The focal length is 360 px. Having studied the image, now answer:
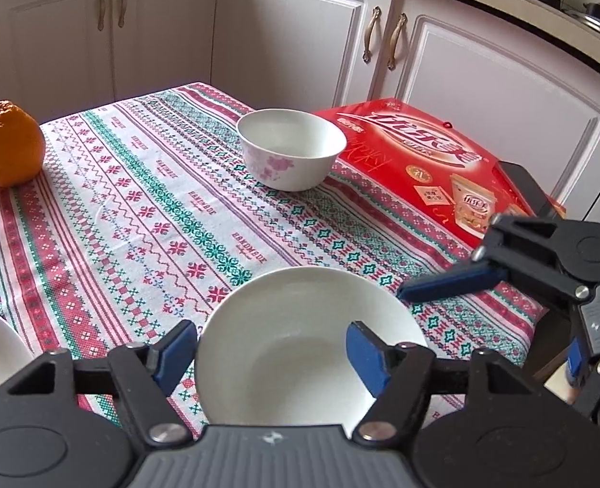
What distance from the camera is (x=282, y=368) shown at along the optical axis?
0.175 meters

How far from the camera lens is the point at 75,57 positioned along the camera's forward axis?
2.463 ft

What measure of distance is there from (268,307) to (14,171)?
0.307 meters

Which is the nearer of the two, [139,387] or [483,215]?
[139,387]

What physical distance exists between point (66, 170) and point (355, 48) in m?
0.710

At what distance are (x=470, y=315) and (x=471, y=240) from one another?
0.443 ft

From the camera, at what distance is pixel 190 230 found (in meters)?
0.298

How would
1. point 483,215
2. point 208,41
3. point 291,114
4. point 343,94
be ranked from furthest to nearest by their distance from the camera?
point 208,41, point 343,94, point 483,215, point 291,114

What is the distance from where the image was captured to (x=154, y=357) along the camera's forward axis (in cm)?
10.1

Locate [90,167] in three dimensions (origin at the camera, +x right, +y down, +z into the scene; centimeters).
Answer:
(-22.9, -8.5, 33.8)

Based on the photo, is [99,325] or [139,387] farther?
[99,325]

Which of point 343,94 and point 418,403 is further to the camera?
point 343,94

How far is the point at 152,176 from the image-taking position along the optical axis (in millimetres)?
343

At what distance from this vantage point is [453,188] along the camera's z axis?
1.516ft

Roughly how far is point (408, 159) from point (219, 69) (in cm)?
92.1

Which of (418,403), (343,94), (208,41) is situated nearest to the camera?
(418,403)

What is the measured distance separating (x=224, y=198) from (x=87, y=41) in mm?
841

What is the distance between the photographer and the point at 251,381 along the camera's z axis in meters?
0.163

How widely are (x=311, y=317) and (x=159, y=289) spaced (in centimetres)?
12.5

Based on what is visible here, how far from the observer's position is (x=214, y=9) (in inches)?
38.91

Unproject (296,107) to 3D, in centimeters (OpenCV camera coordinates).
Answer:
(-0.5, -39.6, 98.8)

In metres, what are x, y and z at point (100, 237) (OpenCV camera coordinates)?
(-0.169, -0.006, 0.271)

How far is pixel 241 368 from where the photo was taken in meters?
0.162
